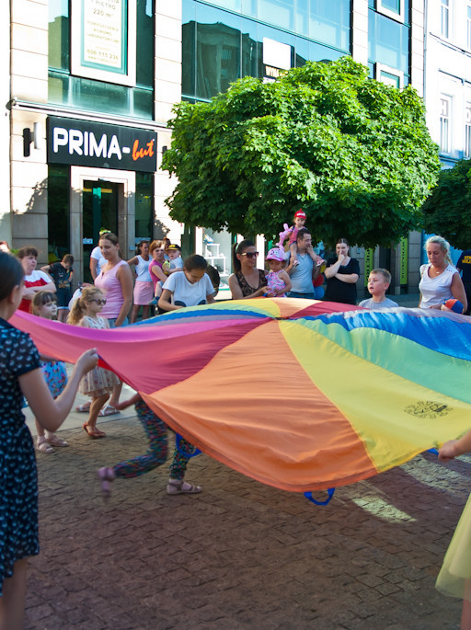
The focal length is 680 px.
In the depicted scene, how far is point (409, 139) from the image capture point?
16.0 meters

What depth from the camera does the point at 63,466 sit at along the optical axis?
221 inches

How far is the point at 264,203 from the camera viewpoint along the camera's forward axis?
13.7 meters

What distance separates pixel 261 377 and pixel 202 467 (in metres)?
1.86

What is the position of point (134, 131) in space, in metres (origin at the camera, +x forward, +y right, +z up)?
(16.34, -2.41, 4.41)

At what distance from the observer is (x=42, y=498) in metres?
4.91

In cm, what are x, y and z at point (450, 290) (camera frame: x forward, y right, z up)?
(724, 228, 26)

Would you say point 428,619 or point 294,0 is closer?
point 428,619

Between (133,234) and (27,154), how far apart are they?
11.2 ft

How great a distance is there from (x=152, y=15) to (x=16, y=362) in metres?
16.2

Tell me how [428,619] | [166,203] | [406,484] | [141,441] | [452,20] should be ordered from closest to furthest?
[428,619] < [406,484] < [141,441] < [166,203] < [452,20]

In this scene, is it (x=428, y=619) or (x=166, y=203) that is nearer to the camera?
(x=428, y=619)

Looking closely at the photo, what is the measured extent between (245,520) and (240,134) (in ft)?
33.8

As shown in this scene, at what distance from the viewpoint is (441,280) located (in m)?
7.25

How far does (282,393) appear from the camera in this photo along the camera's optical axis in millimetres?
3914

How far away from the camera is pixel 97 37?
15758mm

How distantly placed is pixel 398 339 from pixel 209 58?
15.2 meters

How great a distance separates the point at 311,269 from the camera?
28.7 ft

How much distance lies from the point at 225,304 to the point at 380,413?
2323 millimetres

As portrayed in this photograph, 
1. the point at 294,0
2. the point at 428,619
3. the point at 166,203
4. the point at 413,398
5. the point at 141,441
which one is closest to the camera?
the point at 428,619

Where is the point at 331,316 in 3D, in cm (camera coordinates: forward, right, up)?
(523, 74, -1)

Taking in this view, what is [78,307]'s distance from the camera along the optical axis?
6.40 meters

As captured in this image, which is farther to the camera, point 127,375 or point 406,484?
point 406,484
